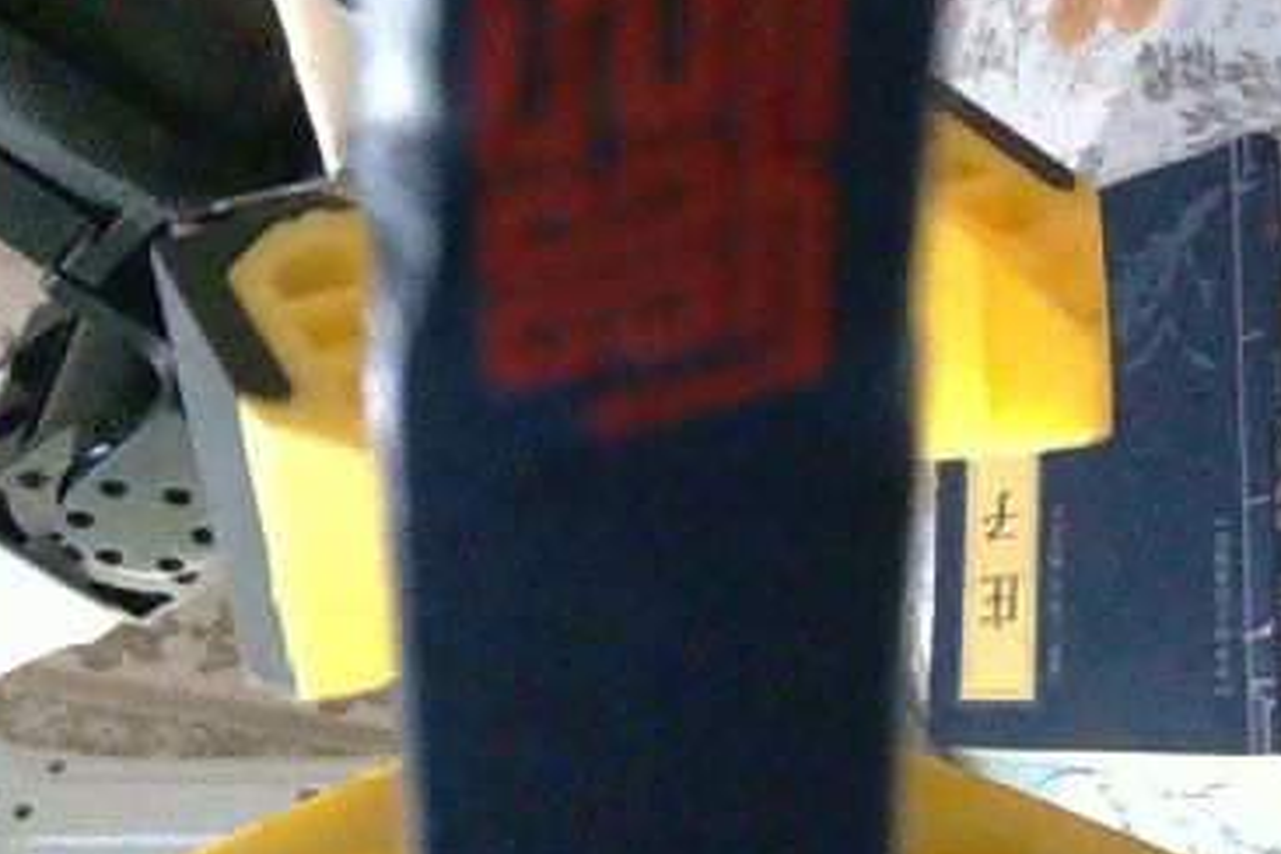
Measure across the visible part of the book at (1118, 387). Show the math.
Actual size ~ 18.3 cm
Opposite edges: (1118, 183), (1118, 750)
Size in pixels = 750 - 183 = 567 px
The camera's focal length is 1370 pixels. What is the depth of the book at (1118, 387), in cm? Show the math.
Distance = focal length * actual size / size in pixels = 1370 * 18.3 / 567 = 44.2 cm
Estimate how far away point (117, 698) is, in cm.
72.2
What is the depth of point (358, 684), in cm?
14.2
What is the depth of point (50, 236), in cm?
27.0
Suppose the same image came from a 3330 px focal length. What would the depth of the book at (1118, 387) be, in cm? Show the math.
Distance = focal length * actual size / size in pixels = 3330 * 18.3 / 567 = 107.5 cm
